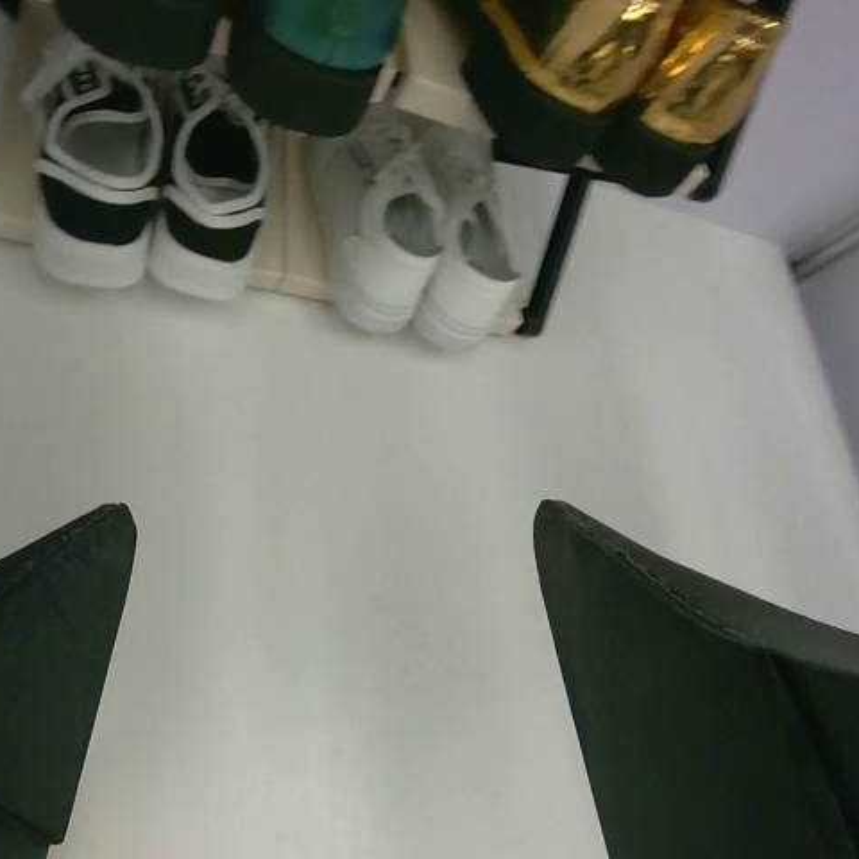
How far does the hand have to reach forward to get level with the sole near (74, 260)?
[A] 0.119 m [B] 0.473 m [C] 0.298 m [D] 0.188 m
[C] 0.298 m
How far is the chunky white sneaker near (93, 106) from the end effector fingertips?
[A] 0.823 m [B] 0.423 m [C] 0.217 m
[B] 0.423 m
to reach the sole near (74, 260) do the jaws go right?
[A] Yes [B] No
[B] No
